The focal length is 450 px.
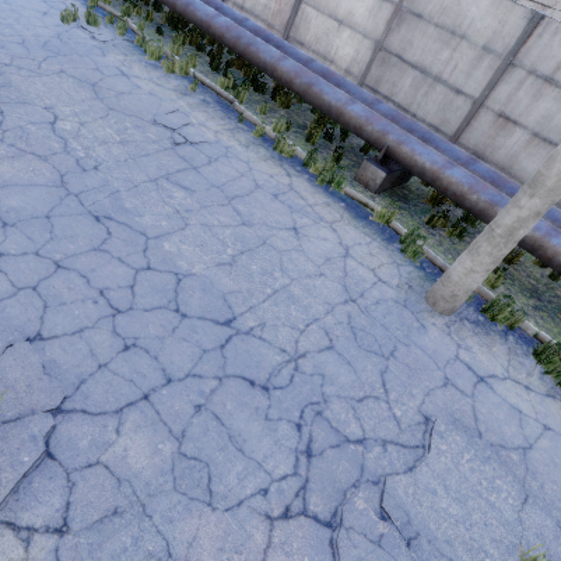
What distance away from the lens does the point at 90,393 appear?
4.16 meters

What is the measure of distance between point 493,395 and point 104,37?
36.8ft

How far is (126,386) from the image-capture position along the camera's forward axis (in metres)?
4.36

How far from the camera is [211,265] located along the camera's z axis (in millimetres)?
6120

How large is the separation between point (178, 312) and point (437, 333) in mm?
3888

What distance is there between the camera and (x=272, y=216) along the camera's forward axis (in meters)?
7.56

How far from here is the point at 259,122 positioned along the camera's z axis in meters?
9.84

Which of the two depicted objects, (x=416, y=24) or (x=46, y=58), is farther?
(x=416, y=24)

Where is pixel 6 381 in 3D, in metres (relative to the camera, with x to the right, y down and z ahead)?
(-2.55, 0.93, 3.89)

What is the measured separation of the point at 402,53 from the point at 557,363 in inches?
311

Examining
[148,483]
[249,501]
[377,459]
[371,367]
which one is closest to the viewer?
[148,483]

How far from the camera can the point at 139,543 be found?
3.51 m

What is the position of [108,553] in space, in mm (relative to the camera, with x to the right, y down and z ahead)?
(-1330, 2080, 3377)

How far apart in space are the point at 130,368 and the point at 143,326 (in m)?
0.58

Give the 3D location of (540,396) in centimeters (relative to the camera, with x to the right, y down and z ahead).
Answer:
(353, 159, 685)

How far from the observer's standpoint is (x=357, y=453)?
16.2 ft

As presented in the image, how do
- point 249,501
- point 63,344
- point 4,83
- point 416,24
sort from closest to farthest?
point 249,501
point 63,344
point 4,83
point 416,24

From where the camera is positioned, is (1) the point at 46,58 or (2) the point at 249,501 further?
(1) the point at 46,58

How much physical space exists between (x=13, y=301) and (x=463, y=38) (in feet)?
34.7

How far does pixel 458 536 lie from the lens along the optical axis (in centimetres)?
473

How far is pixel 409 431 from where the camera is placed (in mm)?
5443

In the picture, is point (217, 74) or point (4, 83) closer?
point (4, 83)

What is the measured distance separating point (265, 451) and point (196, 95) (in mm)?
8277
